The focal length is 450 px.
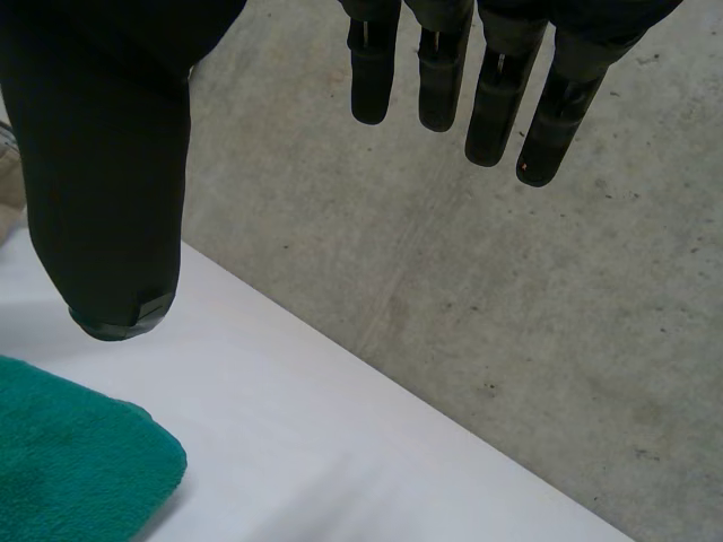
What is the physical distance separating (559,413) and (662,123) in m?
0.41

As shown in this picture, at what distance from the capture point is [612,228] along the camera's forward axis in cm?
59.4

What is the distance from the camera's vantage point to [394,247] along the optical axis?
2.374 feet

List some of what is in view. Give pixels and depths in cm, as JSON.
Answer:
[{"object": "green towel", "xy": [79, 463], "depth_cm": 26.3}]

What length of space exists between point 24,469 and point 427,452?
1.393 ft

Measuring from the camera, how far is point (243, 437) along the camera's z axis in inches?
16.61

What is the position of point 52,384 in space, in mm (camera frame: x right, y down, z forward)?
(-209, 80, 302)

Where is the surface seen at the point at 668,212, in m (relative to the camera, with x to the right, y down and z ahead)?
(0.400, -0.070, 0.567)

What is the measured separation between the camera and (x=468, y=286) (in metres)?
0.68

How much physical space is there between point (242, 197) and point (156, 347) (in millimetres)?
419

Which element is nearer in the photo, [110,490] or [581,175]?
[110,490]

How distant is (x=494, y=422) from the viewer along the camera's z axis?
0.66m

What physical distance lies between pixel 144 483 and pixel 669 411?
2.006ft

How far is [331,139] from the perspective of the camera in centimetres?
77.1

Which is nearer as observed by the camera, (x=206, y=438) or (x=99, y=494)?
(x=99, y=494)

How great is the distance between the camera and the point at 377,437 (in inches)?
20.90

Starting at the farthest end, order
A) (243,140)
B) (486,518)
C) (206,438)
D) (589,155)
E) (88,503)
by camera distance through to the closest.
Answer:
(243,140), (589,155), (486,518), (206,438), (88,503)

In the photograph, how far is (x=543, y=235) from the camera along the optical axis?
2.068 feet
